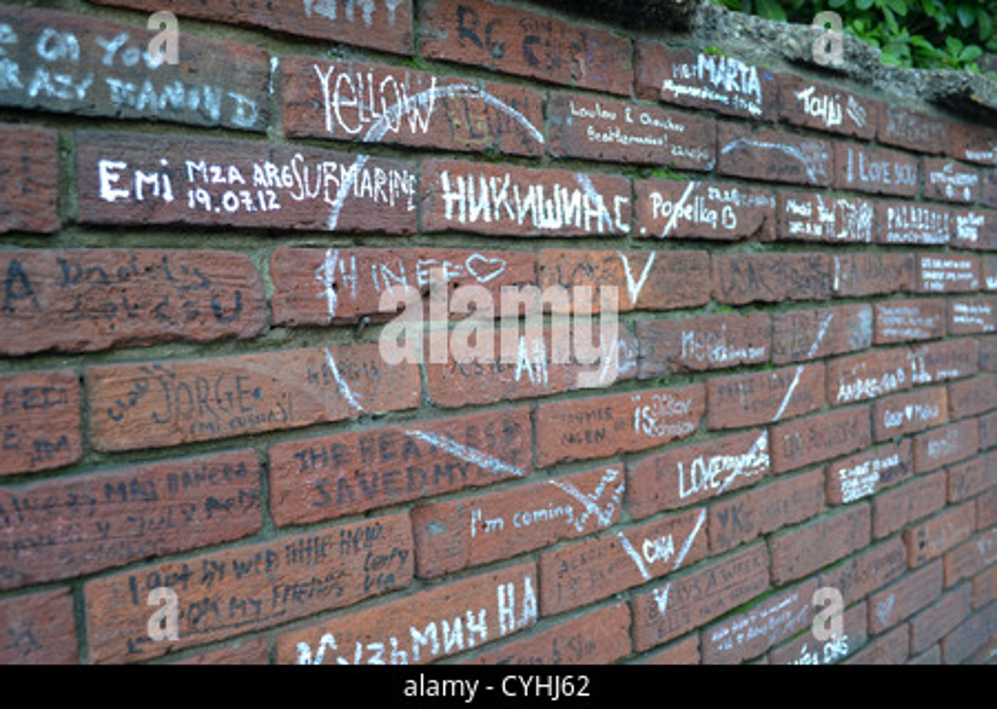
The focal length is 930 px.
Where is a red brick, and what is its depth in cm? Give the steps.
Position in the image: (240, 187)
Edge pixels: (80, 173), (413, 196)
Apparent span = √((413 − 80)² + (196 − 173)²) = 334 px
Physical span ≈ 20.0 cm
Depth = focal length × physical span / apparent span = 930 × 20.0 / 334 = 55.7 cm
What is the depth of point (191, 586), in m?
0.547
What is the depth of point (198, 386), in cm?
54.9
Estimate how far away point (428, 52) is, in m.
0.633
